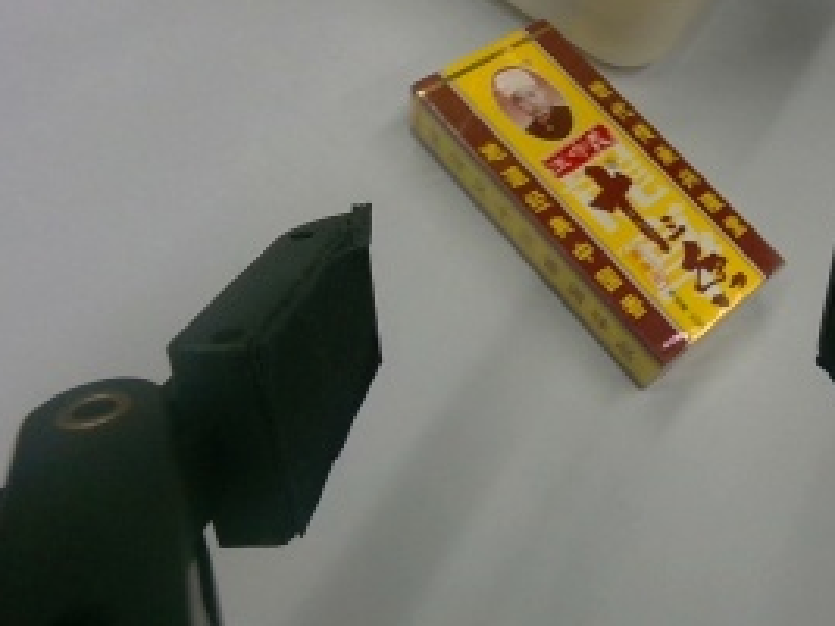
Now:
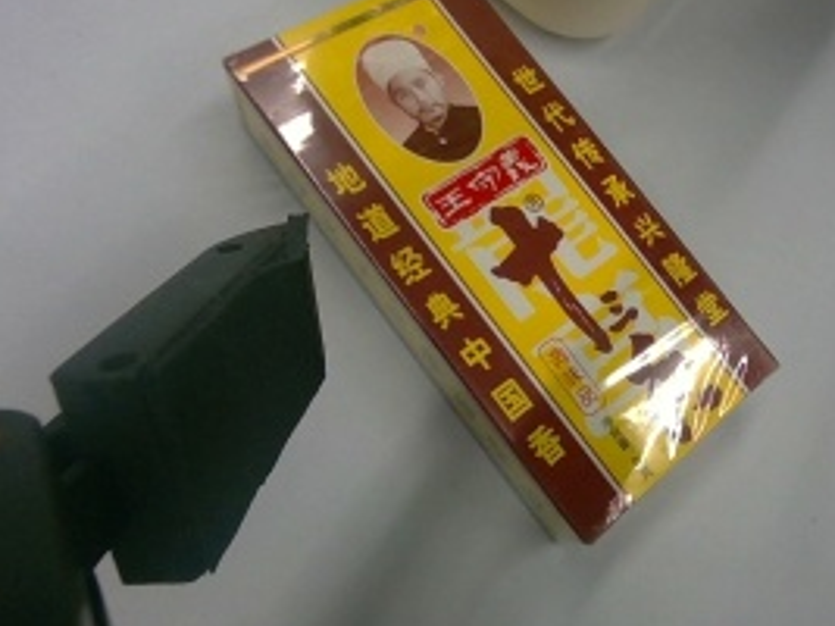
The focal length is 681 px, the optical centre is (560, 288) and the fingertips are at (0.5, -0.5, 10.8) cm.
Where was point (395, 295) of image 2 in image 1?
[528, 221]
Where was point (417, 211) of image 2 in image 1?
[538, 169]
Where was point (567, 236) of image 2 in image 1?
[635, 183]
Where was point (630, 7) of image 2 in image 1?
[664, 41]
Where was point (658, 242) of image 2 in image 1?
[695, 186]
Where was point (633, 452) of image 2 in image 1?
[690, 312]
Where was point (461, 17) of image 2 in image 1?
[553, 53]
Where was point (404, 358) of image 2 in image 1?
[529, 274]
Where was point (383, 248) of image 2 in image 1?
[520, 191]
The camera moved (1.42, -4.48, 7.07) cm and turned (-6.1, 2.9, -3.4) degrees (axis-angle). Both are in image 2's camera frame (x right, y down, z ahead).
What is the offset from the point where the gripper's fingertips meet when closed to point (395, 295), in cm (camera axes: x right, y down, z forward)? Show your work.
In image 1: (528, 221)
Lens distortion: small
Corrected for the turn = (528, 221) rotated by (6.1, -2.9, 3.4) degrees = (499, 144)
Shift in y = 144 - 295 = -151 px
Pixels from centre = 144 - 288 = -144 px
Depth = (focal length * move down - pixels from centre * move ahead) / shift = (681 * (-4.48) - (-144) * 7.07) / (-151) = (-3050.88 - (-1018.08)) / (-151) = -2032.8 / (-151) = 13.5 cm
Right of the camera = (x - centre x) * depth / focal length = (395 - 560) * 13.5 / 681 = -3.3 cm
Down from the camera = (y - centre y) * depth / focal length = (295 - 288) * 13.5 / 681 = 0.1 cm
Offset = (right, down, depth) - fingertips = (-3.3, 0.1, 13.5) - (0.5, -0.5, 10.8) = (-3.8, 0.6, 2.7) cm
Would the fingertips close on that exact spot? no
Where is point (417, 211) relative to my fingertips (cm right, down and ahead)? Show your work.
In image 1: (538, 169)
Lens distortion: small
Corrected for the turn = (538, 169) rotated by (6.1, -2.9, 3.4) degrees = (512, 90)
Shift in y = 90 - 211 = -121 px
Pixels from centre = 90 - 288 = -198 px
Depth = (focal length * move down - pixels from centre * move ahead) / shift = (681 * (-4.48) - (-198) * 7.07) / (-121) = (-3050.88 - (-1399.86)) / (-121) = -1651.02 / (-121) = 13.6 cm
Right of the camera = (x - centre x) * depth / focal length = (417 - 560) * 13.6 / 681 = -2.9 cm
Down from the camera = (y - centre y) * depth / focal length = (211 - 288) * 13.6 / 681 = -1.5 cm
Offset = (right, down, depth) - fingertips = (-2.9, -1.5, 13.6) - (0.5, -0.5, 10.8) = (-3.4, -1.0, 2.8) cm
Would the fingertips close on that exact spot? no
